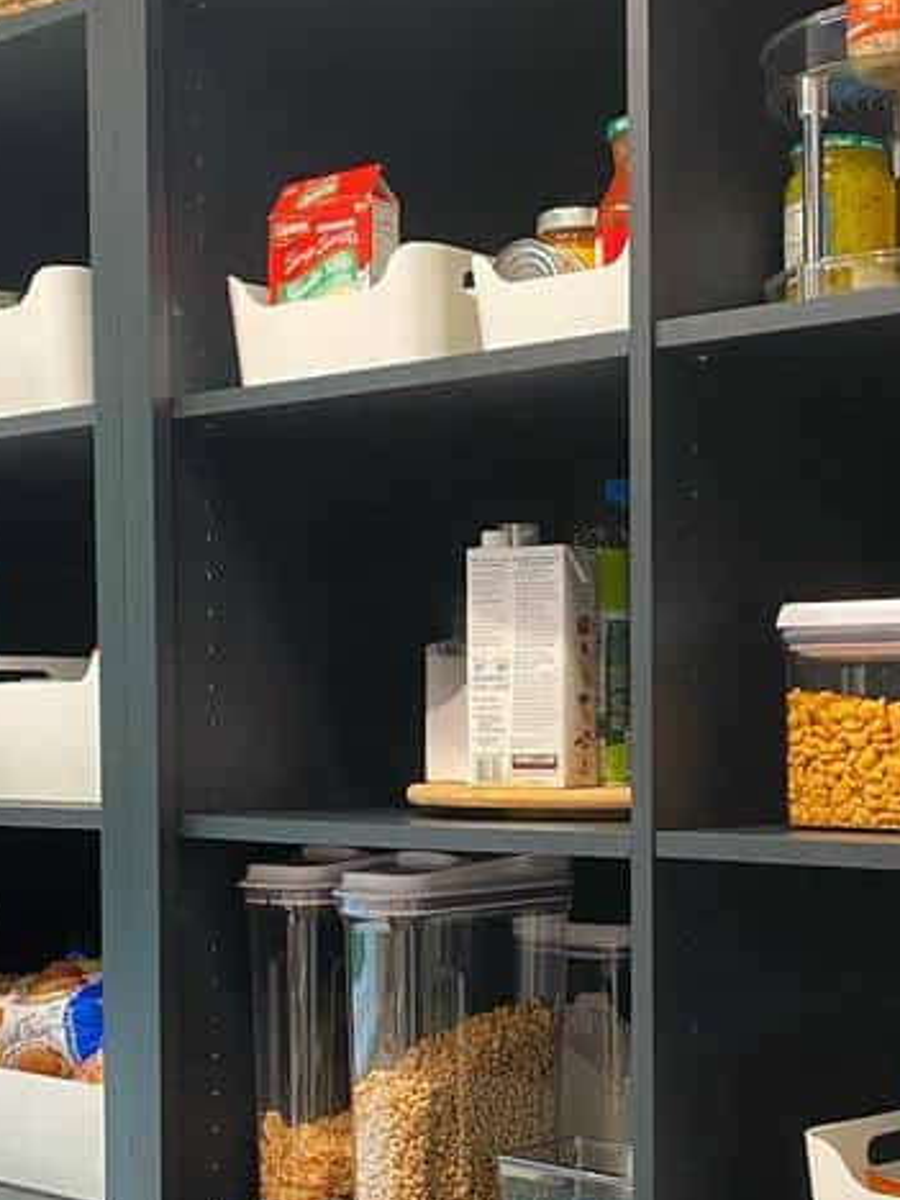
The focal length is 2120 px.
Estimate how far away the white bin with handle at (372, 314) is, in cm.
169.8
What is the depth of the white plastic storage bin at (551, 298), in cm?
161.0
